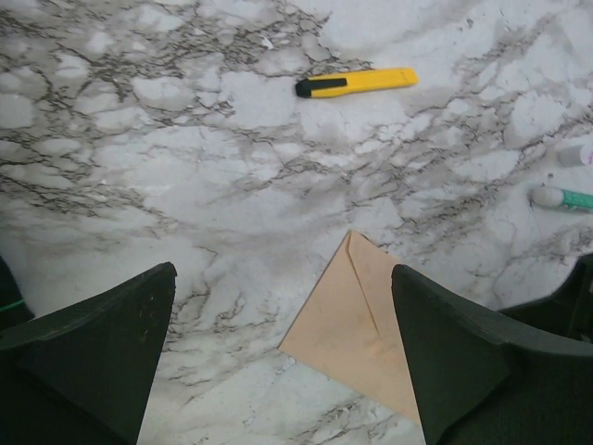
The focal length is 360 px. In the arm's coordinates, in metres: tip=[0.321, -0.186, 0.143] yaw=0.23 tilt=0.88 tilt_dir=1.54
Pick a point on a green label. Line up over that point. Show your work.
Green label: pixel (575, 201)
Spot straight below the gripper: (239, 247)
Offset right in the picture ≈ 0.316 m
Offset up in the picture ≈ 0.037 m
Picture right, in the arm's axes = (cos(yaw), sin(yaw)) = (cos(0.23), sin(0.23)) = (0.974, 0.228)
Picture up, in the arm's axes = (-sin(yaw), cos(yaw)) = (-0.228, 0.974)
Move = offset right × picture right + offset up × picture up = 0.316 × (0.974, 0.228) + 0.037 × (-0.228, 0.974) = (0.299, 0.108) m
New position = tip + move = (0.321, -0.186) + (0.299, 0.108) = (0.620, -0.078) m
Length of the move = √(0.299² + 0.108²) = 0.318 m
Already lined up (within 0.02 m)? 0.318 ≥ 0.02, so no
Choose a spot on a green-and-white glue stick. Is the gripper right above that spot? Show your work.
Green-and-white glue stick: pixel (547, 197)
Spot straight below the gripper: (239, 247)
Offset right in the picture ≈ 0.285 m
Offset up in the picture ≈ 0.041 m
Picture right, in the arm's axes = (cos(yaw), sin(yaw)) = (cos(0.23), sin(0.23)) = (0.974, 0.228)
Picture up, in the arm's axes = (-sin(yaw), cos(yaw)) = (-0.228, 0.974)
Move = offset right × picture right + offset up × picture up = 0.285 × (0.974, 0.228) + 0.041 × (-0.228, 0.974) = (0.268, 0.105) m
New position = tip + move = (0.321, -0.186) + (0.268, 0.105) = (0.589, -0.081) m
Length of the move = √(0.268² + 0.105²) = 0.288 m
Lined up (within 0.02 m)? 0.288 ≥ 0.02, so no
